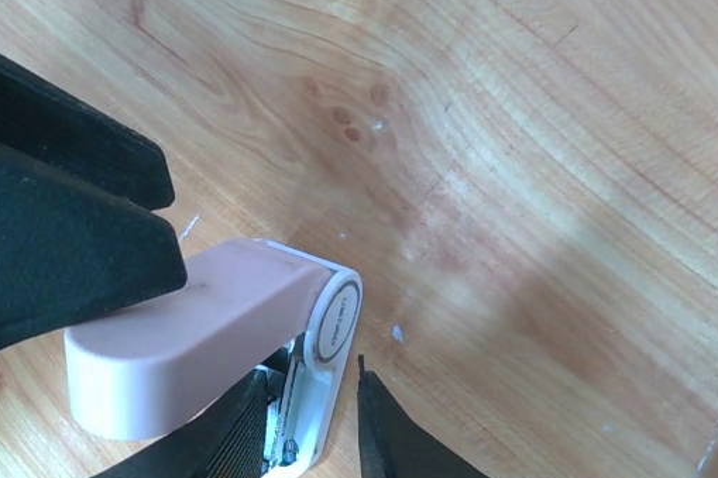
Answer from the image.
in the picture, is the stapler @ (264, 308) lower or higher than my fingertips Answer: higher
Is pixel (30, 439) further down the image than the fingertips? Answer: yes
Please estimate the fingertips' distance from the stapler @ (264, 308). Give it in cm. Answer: 3.8
